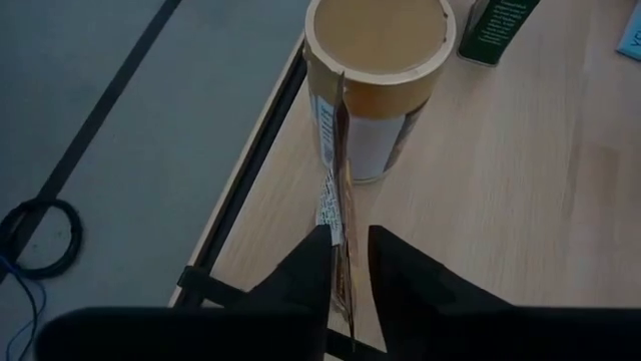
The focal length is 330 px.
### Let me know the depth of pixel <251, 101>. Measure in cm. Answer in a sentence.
Seen from the camera, pixel <251, 101> lies at a depth of 125 cm.

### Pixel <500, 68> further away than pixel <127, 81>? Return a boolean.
false

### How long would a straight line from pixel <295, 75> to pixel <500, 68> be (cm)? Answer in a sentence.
distance from pixel <295, 75> to pixel <500, 68> is roughly 15 cm

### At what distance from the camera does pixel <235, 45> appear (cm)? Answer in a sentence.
The camera sees pixel <235, 45> at a depth of 134 cm.

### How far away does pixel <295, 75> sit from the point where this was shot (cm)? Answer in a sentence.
The range from the camera to pixel <295, 75> is 25 cm.

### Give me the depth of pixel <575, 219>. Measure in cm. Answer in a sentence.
The distance from the camera to pixel <575, 219> is 22 cm.

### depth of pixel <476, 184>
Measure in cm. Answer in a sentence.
The picture puts pixel <476, 184> at a depth of 21 cm.

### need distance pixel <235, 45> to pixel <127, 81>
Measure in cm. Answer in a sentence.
Going straight from pixel <235, 45> to pixel <127, 81> covers 46 cm.

